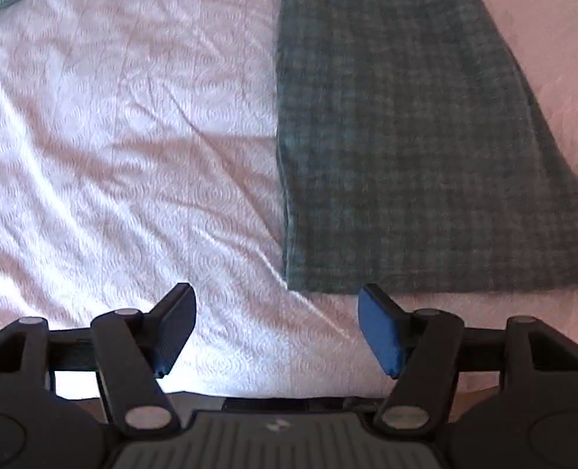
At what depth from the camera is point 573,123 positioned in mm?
347

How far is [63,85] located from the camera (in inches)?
13.78

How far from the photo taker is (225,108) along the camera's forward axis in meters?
0.348

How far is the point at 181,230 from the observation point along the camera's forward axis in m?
0.317

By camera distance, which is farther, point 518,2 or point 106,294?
point 518,2

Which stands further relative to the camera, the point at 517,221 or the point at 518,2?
the point at 518,2

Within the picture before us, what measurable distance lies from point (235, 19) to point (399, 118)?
0.177 m

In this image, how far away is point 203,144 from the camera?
1.116 ft

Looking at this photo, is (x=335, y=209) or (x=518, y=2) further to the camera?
(x=518, y=2)

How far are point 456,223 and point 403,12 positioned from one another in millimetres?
207

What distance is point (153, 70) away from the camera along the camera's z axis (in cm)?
35.4

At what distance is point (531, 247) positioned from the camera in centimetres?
31.3

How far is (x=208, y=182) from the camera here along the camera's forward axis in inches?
12.94

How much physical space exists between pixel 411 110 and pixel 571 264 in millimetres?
189

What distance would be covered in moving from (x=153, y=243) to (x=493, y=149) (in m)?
0.281

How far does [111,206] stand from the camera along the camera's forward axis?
12.65 inches

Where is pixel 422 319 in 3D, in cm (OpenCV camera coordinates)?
(3.2, 2.1, 10.2)

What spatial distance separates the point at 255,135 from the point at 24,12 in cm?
31.0

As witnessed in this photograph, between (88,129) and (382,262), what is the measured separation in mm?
262

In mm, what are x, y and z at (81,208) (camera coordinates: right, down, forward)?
(-164, -18, 321)

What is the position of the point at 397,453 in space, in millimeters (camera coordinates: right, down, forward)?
(16, 32, 56)
